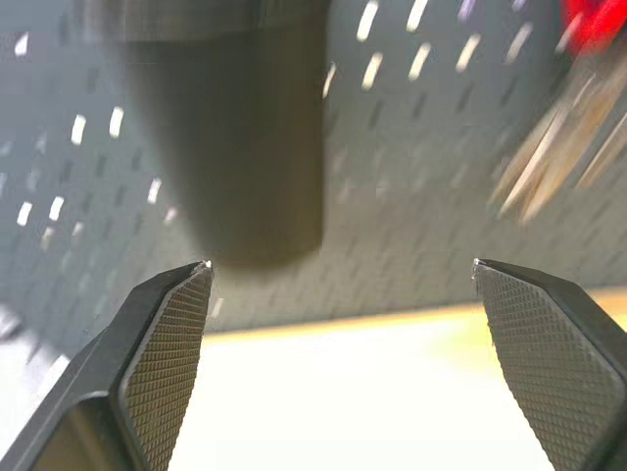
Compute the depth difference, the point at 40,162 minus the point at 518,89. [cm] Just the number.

2.8

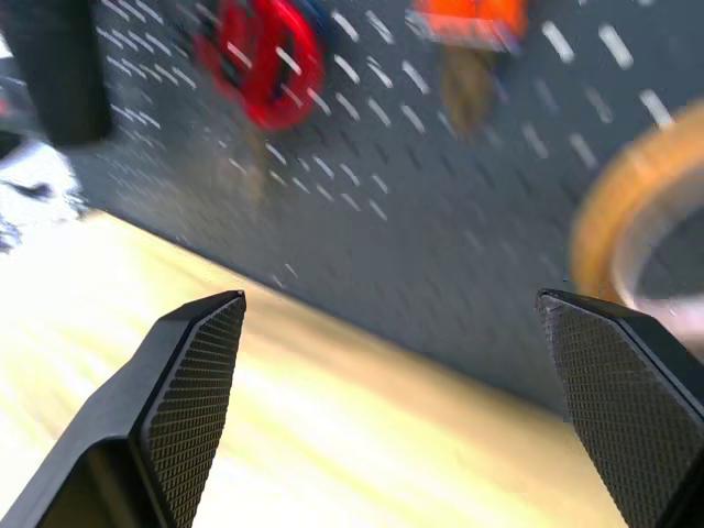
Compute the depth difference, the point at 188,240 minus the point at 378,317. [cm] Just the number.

12.2

